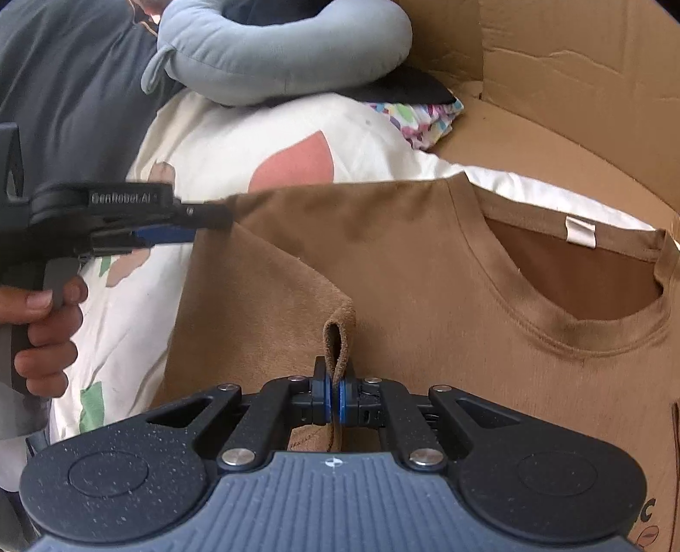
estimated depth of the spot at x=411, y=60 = 374 mm
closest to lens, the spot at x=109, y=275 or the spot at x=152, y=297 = the spot at x=152, y=297
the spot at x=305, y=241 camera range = 223 mm
